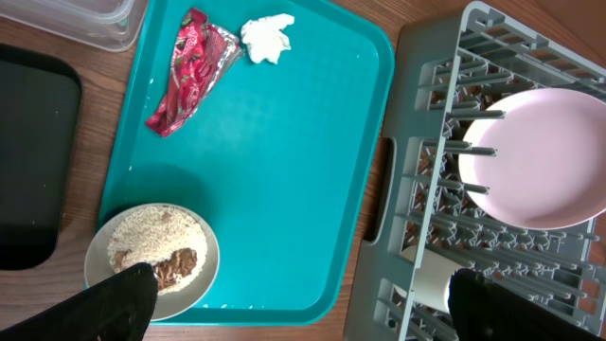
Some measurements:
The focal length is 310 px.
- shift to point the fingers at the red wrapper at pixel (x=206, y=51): left 10 centimetres, then up 4 centimetres
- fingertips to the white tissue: left 4 centimetres, then up 5 centimetres, then forward 30 centimetres
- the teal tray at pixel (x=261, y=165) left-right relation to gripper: left
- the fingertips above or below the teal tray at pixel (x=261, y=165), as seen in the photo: below
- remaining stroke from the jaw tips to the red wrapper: 27 centimetres
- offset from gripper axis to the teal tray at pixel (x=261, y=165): left 5 centimetres, then down 9 centimetres
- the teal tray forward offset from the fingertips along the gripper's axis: 27 centimetres
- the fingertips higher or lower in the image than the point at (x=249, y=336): higher
